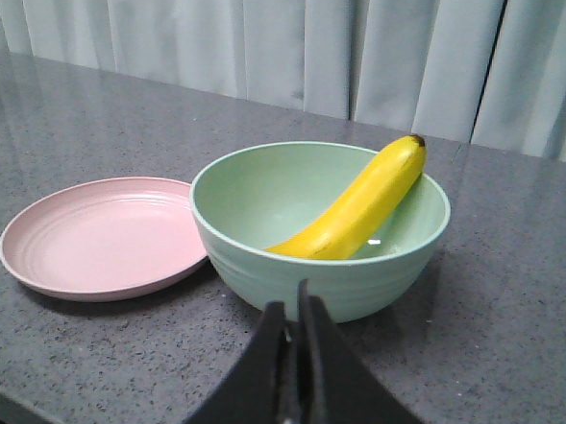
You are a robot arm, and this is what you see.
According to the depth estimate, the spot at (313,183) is 461 millimetres from the camera.
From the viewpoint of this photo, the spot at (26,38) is 1086 millimetres away.
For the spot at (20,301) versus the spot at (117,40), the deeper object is the spot at (117,40).
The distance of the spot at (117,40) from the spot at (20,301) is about 718 millimetres.
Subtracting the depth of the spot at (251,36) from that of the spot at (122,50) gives 147 millimetres.
